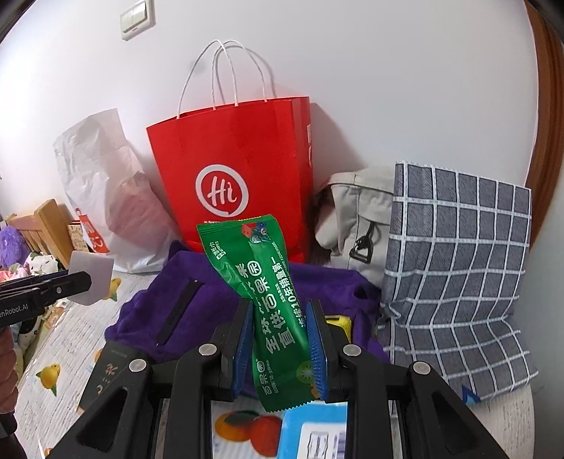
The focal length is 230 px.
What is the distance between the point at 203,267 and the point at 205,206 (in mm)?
111

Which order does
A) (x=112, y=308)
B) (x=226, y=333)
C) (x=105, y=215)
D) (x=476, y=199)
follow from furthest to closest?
(x=112, y=308) → (x=105, y=215) → (x=476, y=199) → (x=226, y=333)

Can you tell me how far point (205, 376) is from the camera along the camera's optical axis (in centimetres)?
6.3

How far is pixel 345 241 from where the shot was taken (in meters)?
0.341

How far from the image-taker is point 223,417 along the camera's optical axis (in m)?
0.198

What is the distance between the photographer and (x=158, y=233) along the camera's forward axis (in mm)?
397

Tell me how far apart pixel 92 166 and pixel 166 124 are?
0.477 ft

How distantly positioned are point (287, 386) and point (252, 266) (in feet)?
0.227

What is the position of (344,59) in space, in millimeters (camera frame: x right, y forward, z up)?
(96, 279, 264)

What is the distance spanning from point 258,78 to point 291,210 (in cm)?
22.6

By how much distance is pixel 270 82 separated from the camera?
0.324 m

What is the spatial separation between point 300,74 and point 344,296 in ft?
1.116

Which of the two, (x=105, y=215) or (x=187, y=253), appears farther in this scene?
(x=187, y=253)

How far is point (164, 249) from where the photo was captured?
0.411m

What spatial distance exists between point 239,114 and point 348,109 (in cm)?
17.8

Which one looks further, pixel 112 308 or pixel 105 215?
pixel 112 308

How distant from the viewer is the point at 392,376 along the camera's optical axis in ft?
0.205

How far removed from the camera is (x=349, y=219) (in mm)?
322

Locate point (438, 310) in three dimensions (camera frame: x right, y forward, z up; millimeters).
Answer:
(216, 253, -107)

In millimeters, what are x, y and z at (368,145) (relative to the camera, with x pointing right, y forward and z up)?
(144, 353, 141)

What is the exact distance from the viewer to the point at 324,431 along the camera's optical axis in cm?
14.0

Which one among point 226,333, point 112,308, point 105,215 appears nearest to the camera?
point 226,333

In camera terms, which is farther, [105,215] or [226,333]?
[105,215]
